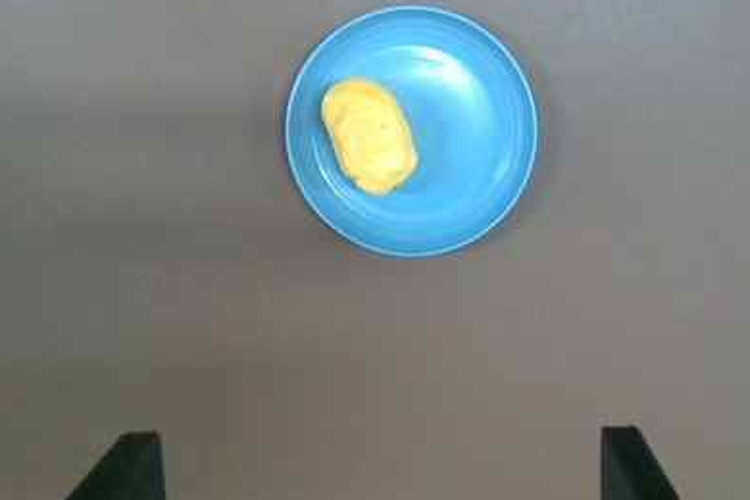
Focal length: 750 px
> In this image, is the potato narrower than 100 mm? True or false?
True
> how big is the potato lengthwise
close to 88 mm
